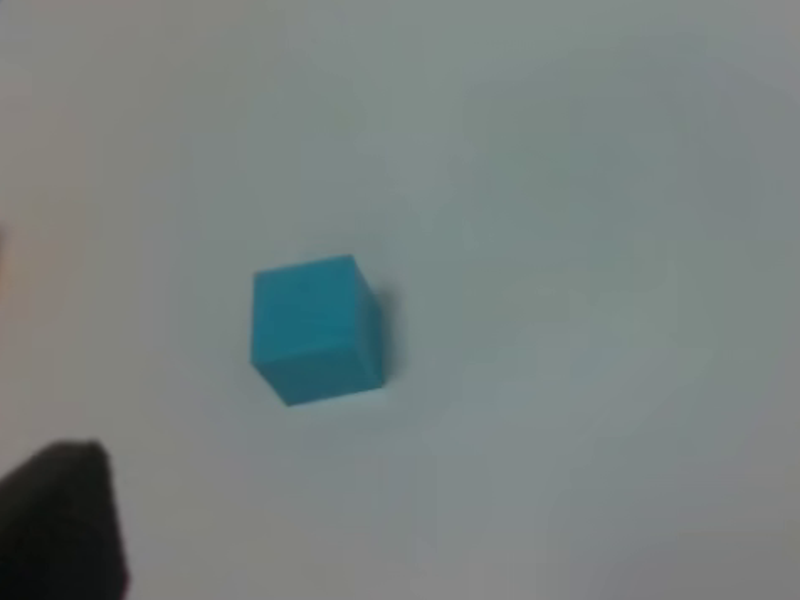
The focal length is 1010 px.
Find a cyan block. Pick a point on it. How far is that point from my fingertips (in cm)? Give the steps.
Where the fingertips would meet: pixel (498, 479), depth: about 12.0 cm
Cyan block: pixel (318, 323), depth: about 39.1 cm
Forward = object depth - fingertip depth = 39.1 - 12.0 = 27.1 cm
Right of the fingertips: about -5.9 cm
Down from the fingertips: about 0.9 cm
Total distance = sqrt(forward^2 + right^2 + down^2) = sqrt(27.1^2 + (-5.9)^2 + 0.9^2) = 27.7 cm
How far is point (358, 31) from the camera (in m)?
0.56
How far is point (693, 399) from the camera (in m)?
0.39
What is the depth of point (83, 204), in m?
0.51
